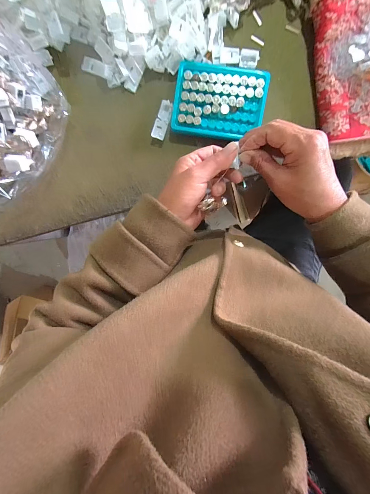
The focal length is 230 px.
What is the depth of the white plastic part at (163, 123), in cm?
35.5
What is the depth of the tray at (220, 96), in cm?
34.3
